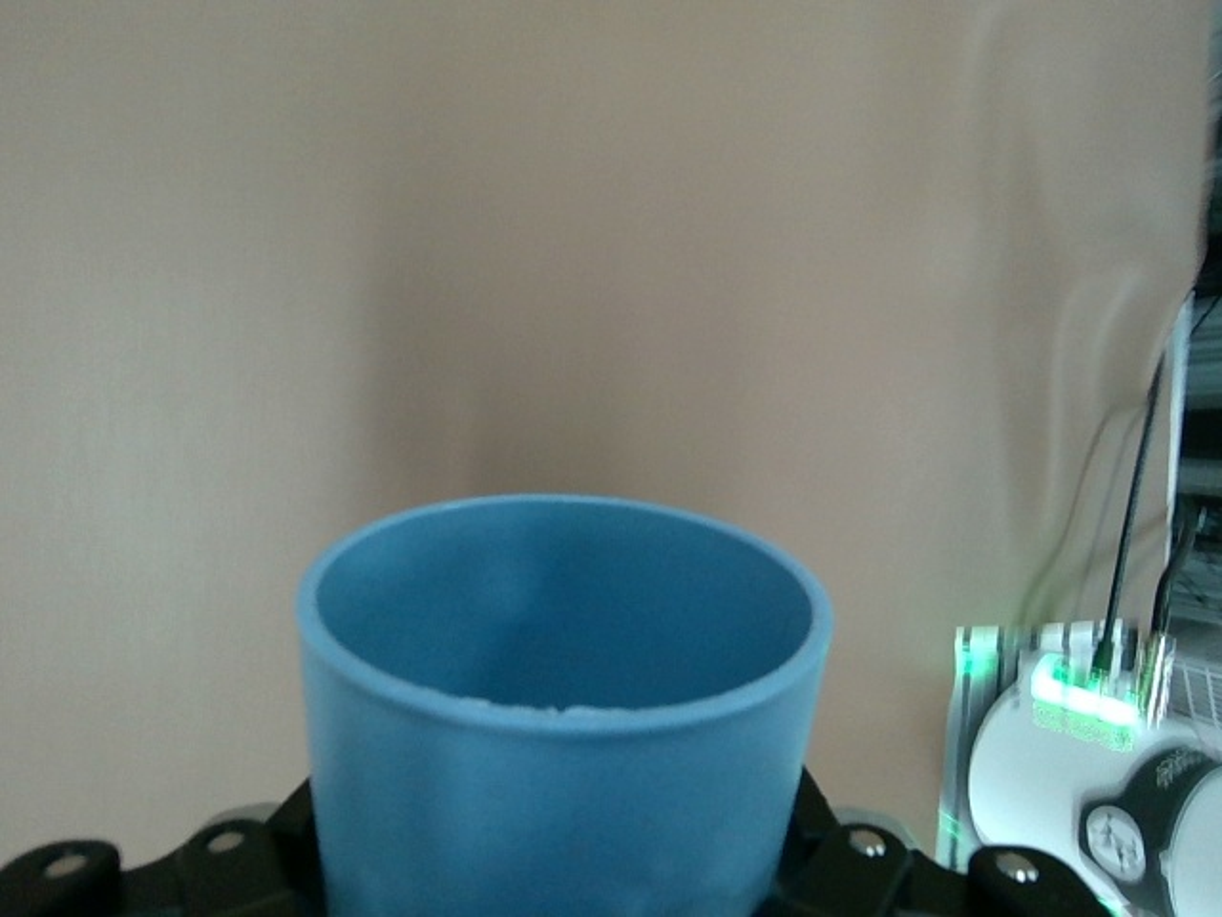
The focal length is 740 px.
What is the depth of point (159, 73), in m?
0.365
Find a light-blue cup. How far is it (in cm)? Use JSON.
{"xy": [562, 688], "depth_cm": 17.3}
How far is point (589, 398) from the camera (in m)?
0.452
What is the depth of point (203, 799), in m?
0.375
